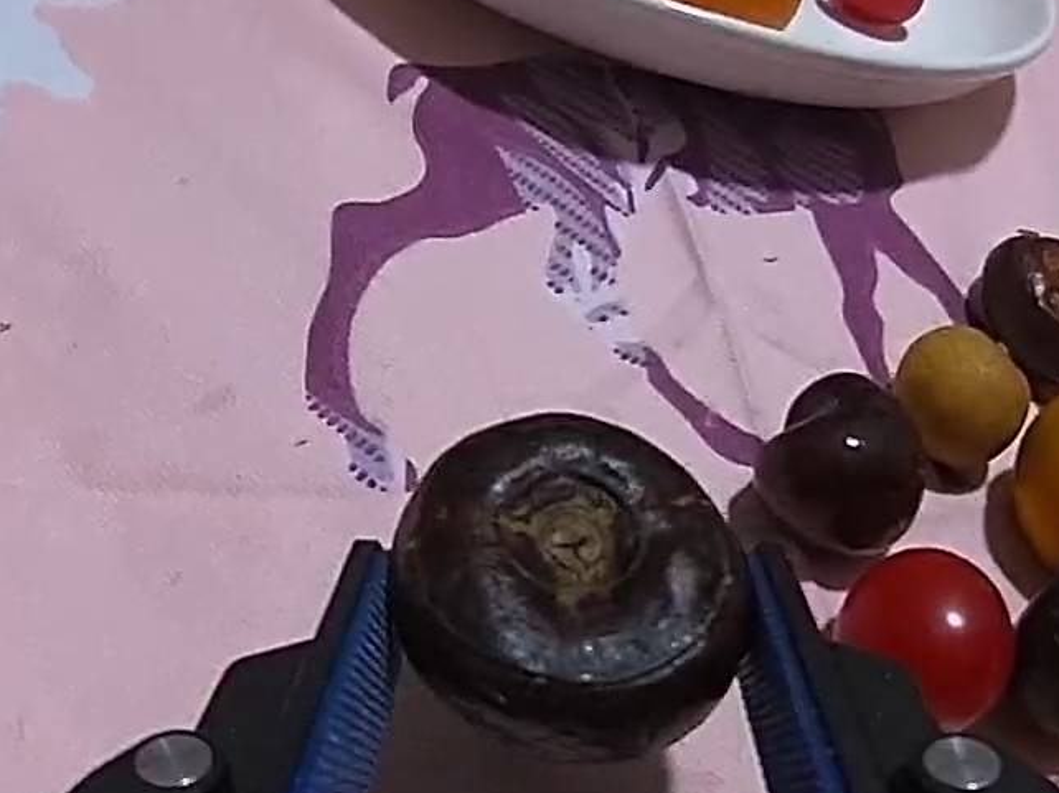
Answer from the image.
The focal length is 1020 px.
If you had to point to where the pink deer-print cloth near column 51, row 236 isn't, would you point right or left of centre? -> right
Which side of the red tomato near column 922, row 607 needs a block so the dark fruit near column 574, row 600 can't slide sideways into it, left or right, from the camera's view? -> left
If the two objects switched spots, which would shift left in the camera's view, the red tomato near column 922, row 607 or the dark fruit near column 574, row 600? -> the red tomato
